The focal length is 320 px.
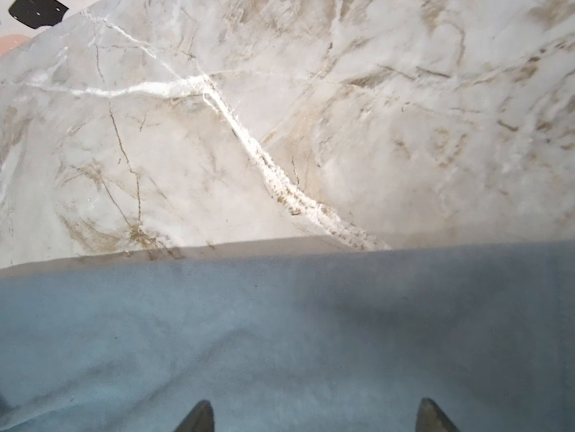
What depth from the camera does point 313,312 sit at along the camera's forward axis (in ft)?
0.464

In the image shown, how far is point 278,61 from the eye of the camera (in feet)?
0.630

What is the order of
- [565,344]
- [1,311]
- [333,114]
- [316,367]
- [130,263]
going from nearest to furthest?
[565,344]
[316,367]
[333,114]
[130,263]
[1,311]

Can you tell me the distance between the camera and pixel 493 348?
0.108 meters

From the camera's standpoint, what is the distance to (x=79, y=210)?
0.247 metres

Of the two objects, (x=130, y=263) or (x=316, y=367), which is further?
(x=130, y=263)

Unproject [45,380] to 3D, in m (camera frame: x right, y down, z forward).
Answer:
(-0.155, 0.100, 0.217)

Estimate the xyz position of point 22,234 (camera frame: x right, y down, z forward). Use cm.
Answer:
(-20.8, 1.5, 27.4)

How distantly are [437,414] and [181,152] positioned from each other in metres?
0.190

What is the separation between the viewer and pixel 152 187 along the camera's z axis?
0.714ft

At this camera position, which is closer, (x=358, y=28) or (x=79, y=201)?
(x=358, y=28)

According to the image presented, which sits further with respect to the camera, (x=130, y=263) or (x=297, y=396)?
(x=130, y=263)

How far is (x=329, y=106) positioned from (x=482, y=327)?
0.391 feet

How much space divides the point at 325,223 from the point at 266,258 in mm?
34

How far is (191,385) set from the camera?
0.539 ft

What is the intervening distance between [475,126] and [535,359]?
8.8cm

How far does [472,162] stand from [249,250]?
0.371ft

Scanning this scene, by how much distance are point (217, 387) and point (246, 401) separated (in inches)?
0.73

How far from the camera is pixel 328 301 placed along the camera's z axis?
5.48 inches

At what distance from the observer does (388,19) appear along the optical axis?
0.540 feet

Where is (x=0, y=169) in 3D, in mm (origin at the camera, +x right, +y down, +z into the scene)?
(-253, -37, 312)

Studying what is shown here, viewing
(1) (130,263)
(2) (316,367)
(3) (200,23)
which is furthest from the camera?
(3) (200,23)

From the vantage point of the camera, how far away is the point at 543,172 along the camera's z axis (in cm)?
11.8
